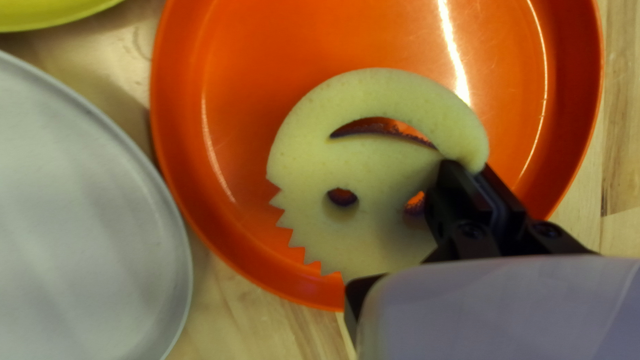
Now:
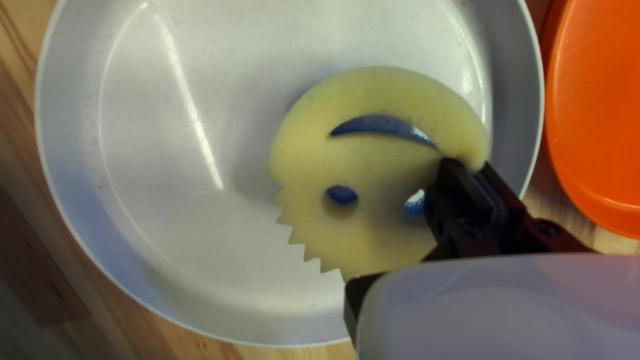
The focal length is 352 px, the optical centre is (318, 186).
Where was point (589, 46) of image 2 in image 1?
[236, 138]
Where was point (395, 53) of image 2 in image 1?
[40, 154]
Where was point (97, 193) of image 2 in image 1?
out of view
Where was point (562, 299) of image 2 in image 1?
on the gripper
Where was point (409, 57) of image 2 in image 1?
[56, 157]
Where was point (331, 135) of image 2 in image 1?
moved
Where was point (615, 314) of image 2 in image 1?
on the gripper
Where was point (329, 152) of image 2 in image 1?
moved
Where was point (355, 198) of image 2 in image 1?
moved
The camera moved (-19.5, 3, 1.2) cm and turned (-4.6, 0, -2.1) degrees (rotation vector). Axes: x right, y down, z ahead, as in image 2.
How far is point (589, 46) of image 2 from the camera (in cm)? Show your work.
Match in image 1: (236, 138)
Lens distortion: small
With the camera's turn undone = (236, 138) rotated by (4.6, 0, 2.1) degrees = (237, 106)
Parallax in x = 237 − 589 = -352 px
Pixels from centre = 237 − 318 = -81 px
Depth = (focal length × move right − pixels from centre × move ahead) ÷ parallax = (352 × (-19.5) − (-81) × 1.2) ÷ (-352) = (-6864 − (-97.2)) ÷ (-352) = -6766.8 ÷ (-352) = 19.2 cm
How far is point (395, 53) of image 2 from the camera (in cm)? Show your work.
Match in image 1: (40, 154)
Lens distortion: small
With the camera's turn undone = (40, 154) rotated by (4.6, 0, 2.1) degrees = (39, 115)
Parallax in x = 39 − 395 = -356 px
Pixels from centre = 39 − 318 = -279 px
Depth = (focal length × move right − pixels from centre × move ahead) ÷ parallax = (352 × (-19.5) − (-279) × 1.2) ÷ (-356) = (-6864 − (-334.8)) ÷ (-356) = -6529.2 ÷ (-356) = 18.3 cm
